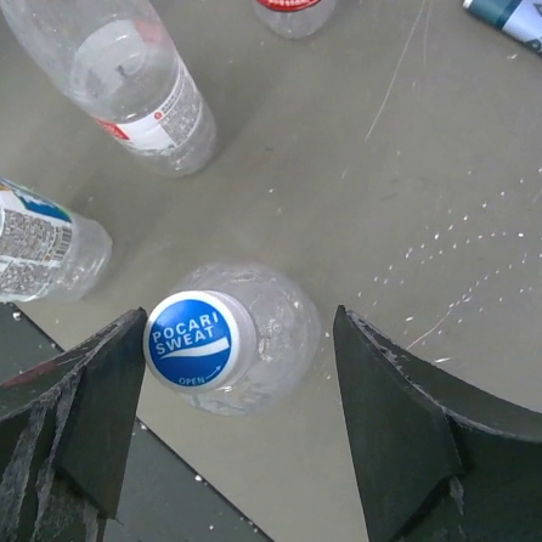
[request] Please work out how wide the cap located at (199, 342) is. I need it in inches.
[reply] 1.3 inches
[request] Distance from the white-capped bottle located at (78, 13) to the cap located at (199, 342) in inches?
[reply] 5.9 inches
